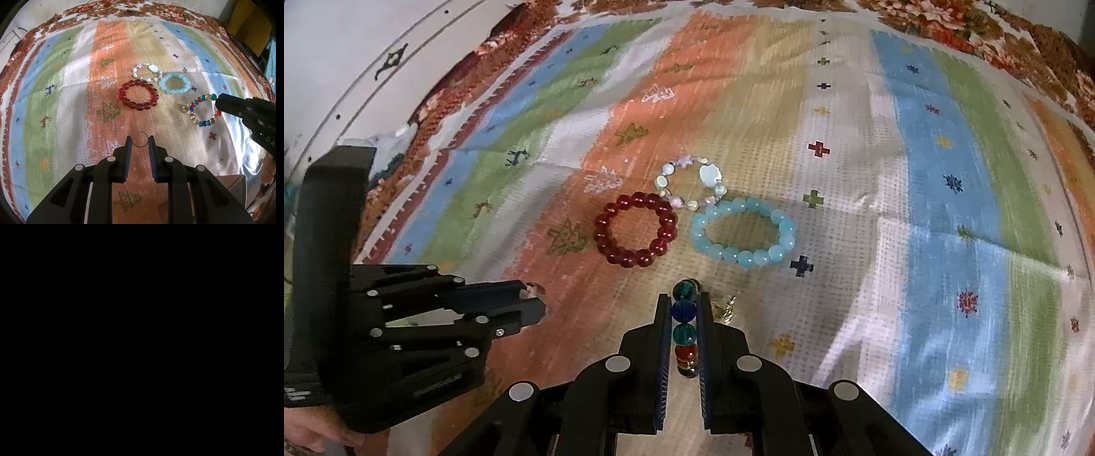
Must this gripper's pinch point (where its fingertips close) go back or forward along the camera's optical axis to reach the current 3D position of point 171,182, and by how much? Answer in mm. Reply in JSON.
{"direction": "back", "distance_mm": 75}

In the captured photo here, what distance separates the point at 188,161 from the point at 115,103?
0.163 metres

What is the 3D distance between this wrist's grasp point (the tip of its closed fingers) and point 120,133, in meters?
0.046

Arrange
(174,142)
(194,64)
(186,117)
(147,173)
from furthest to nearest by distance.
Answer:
(194,64), (186,117), (174,142), (147,173)

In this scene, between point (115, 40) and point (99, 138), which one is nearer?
point (99, 138)

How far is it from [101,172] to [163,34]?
44.3 centimetres

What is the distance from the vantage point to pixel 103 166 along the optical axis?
67mm

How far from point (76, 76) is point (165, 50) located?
0.249 metres

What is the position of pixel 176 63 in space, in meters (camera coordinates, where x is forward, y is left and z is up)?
(0.245, -0.096, 0.132)

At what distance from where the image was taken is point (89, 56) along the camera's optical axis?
22.5cm

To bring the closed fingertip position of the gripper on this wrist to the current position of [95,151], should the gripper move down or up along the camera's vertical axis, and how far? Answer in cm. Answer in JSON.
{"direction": "down", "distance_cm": 2.3}

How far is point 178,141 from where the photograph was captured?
6.65 inches

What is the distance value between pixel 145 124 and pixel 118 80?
103 millimetres

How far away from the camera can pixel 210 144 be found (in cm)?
17.3

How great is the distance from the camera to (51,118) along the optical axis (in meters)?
0.151

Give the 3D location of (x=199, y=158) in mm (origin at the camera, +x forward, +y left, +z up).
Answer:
(160, -108, -82)

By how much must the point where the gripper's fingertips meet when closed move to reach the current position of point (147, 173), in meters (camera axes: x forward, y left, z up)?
(0.012, -0.012, -0.057)

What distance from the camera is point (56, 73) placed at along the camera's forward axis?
193 mm

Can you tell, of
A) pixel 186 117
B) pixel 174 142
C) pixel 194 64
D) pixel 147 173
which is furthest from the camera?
pixel 194 64

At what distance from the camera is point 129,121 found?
6.85 inches

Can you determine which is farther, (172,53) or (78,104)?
(172,53)

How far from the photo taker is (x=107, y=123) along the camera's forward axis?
0.168 meters

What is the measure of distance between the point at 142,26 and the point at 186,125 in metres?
0.410

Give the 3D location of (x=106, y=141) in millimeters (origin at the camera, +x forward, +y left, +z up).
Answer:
(154, 51, -43)

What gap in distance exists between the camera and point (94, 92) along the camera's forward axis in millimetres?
188

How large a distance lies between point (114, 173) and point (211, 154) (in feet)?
0.623

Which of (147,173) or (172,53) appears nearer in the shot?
(147,173)
